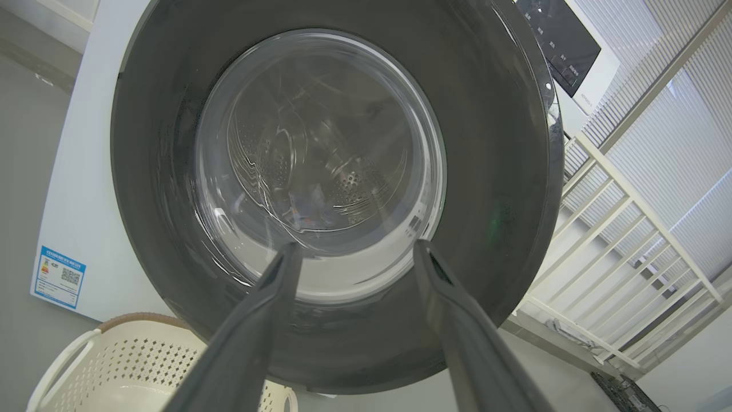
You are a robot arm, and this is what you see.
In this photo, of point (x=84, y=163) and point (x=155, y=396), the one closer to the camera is point (x=84, y=163).
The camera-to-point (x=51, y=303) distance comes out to 41 cm.
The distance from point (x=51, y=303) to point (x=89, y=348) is 16 cm.
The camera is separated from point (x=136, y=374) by 41 cm.
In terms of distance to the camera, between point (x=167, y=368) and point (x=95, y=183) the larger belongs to point (x=167, y=368).
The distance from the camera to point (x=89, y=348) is 33 cm.
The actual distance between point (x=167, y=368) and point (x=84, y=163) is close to 32 cm.
